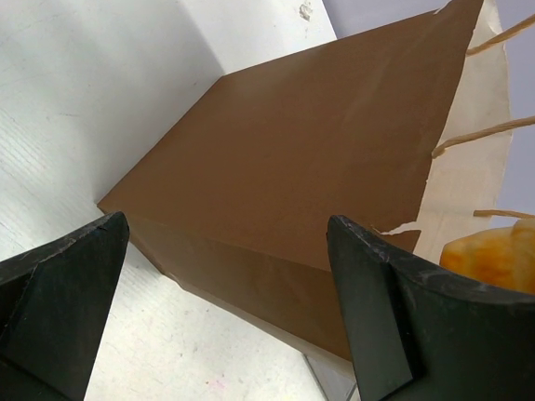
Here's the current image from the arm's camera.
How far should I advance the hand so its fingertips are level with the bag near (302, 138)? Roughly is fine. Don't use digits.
nine centimetres
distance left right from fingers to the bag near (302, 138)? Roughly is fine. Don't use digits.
right: five centimetres
